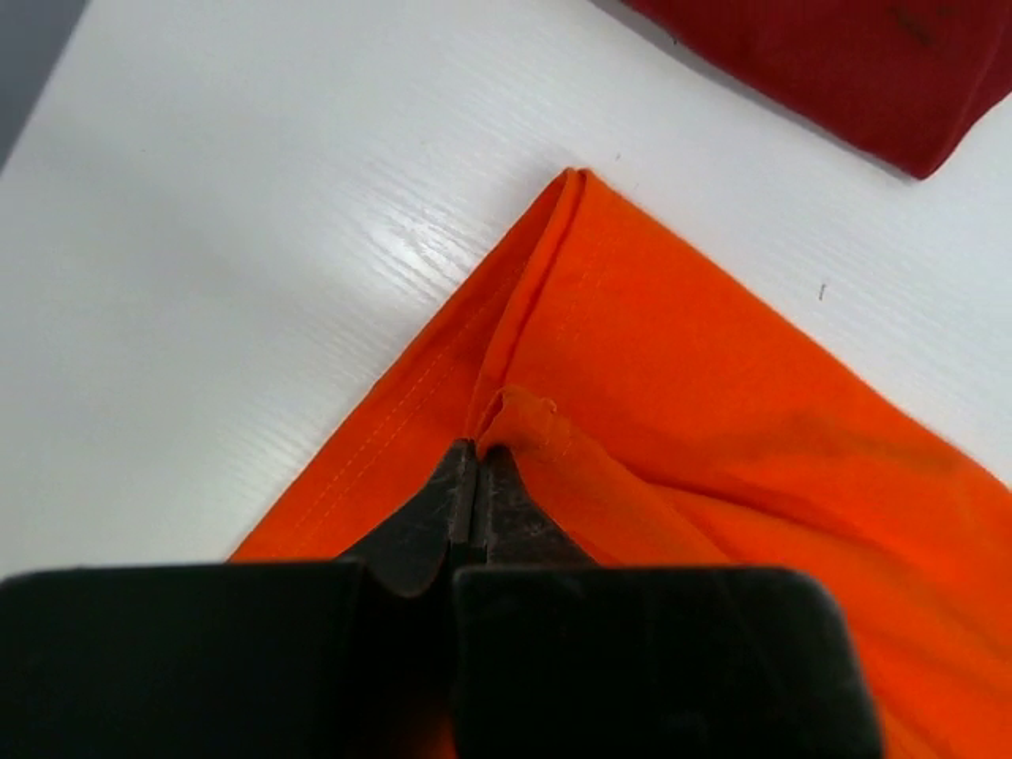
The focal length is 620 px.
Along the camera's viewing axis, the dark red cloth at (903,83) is 208 mm out.
